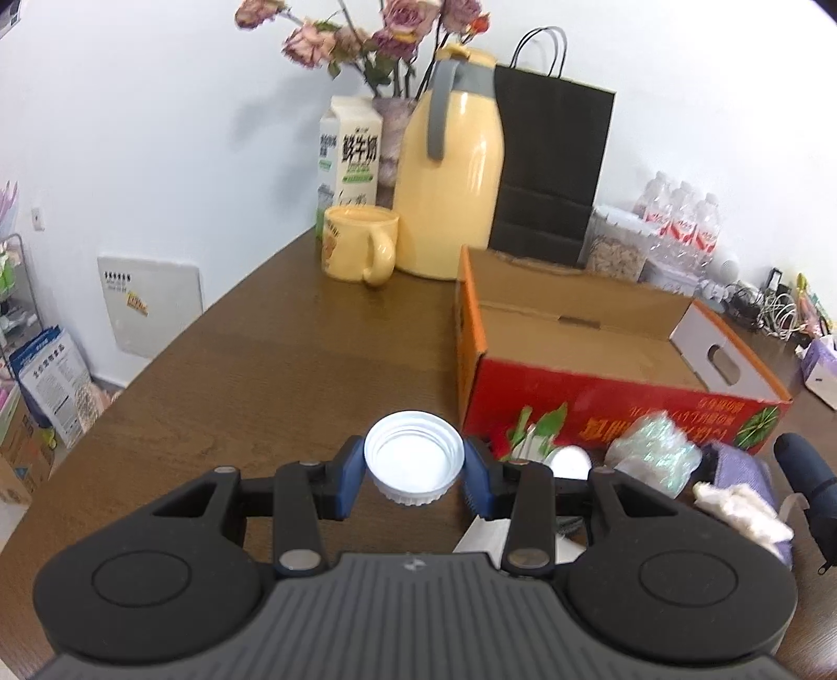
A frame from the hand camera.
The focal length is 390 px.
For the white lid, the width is 1.3 in.
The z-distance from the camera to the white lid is 5.0 in.
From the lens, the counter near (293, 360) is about 12.9 in away.
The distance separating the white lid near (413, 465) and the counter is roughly 9.0 in.
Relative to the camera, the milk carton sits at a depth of 20.3 in.
